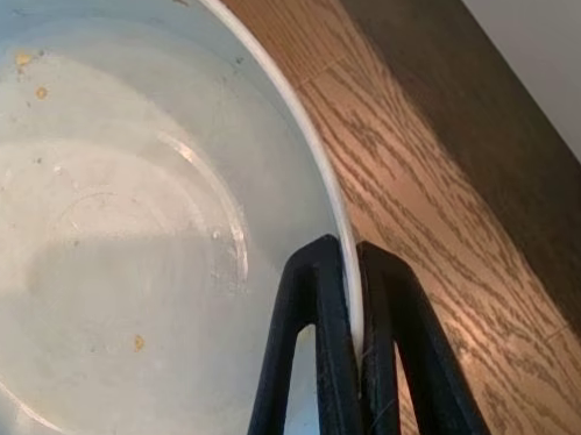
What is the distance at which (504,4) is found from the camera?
0.543 metres

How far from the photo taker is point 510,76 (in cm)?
69.8

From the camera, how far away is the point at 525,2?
0.518 metres

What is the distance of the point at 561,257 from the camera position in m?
0.668

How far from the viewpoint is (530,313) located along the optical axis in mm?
660

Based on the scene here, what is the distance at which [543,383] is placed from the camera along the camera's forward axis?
2.129ft

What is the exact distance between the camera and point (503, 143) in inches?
27.06

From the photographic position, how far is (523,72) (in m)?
0.578

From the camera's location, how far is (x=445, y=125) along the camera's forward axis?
691 mm
